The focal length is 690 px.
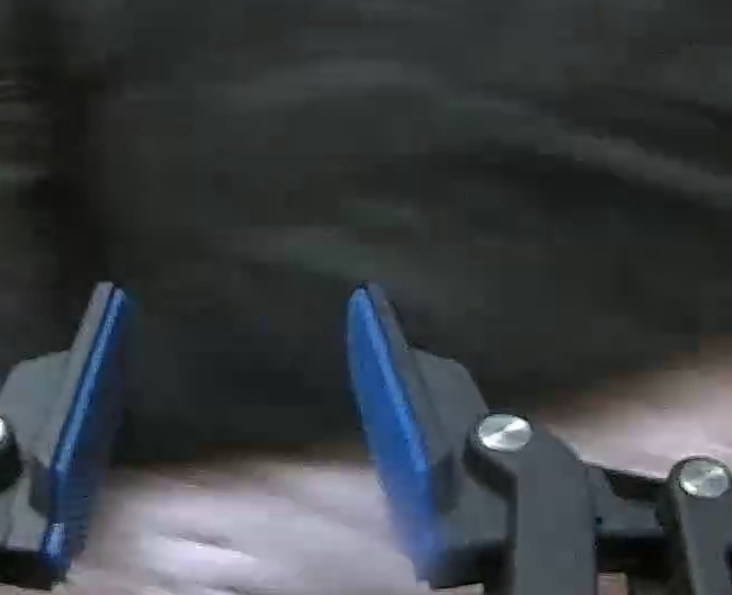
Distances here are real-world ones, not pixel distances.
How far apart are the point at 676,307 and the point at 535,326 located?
3.1cm

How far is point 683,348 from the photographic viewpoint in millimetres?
139

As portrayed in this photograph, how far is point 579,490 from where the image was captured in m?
0.078

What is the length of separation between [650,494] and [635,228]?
7.2 cm

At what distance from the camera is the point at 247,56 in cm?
17.0

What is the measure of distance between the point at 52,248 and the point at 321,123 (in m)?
0.089

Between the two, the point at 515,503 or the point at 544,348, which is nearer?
the point at 515,503

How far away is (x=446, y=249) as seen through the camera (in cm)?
15.4

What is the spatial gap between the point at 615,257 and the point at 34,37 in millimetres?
182

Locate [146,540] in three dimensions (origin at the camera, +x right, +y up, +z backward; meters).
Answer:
(-0.059, -0.073, -0.185)

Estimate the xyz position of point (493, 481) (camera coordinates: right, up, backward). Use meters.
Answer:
(0.016, -0.023, -0.083)

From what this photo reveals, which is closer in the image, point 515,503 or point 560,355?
point 515,503

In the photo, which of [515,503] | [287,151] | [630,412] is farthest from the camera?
[287,151]

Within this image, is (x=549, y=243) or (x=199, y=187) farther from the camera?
(x=199, y=187)

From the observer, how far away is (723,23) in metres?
0.134

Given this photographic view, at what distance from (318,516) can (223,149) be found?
97 mm

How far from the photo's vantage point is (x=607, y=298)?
0.469ft

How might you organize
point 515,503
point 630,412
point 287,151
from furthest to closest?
1. point 287,151
2. point 630,412
3. point 515,503

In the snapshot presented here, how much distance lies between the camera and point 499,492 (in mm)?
82

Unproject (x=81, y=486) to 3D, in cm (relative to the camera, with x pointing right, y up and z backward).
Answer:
(-3.6, -2.7, -8.5)

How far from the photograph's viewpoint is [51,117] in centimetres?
19.0

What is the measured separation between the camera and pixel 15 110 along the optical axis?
0.194 m

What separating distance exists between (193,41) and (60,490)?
0.138m
